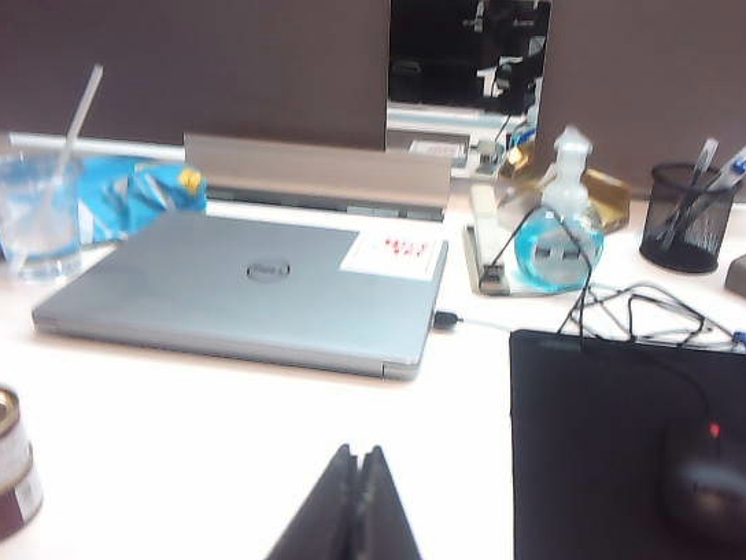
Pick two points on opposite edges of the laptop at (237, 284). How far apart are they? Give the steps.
True size ≈ 31.7 cm
Opposite edges: (94, 266), (433, 309)
Size in pixels = √((433 − 94)² + (309 − 266)²) = 342 px
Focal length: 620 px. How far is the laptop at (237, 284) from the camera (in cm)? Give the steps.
Depth = focal length × true size ÷ size in pixels = 620 × 31.7 ÷ 342 = 57.5 cm
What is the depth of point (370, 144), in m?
0.871
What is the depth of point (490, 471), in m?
0.409
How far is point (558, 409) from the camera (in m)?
0.464
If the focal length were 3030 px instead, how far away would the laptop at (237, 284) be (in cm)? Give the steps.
Depth = focal length × true size ÷ size in pixels = 3030 × 31.7 ÷ 342 = 280.9 cm
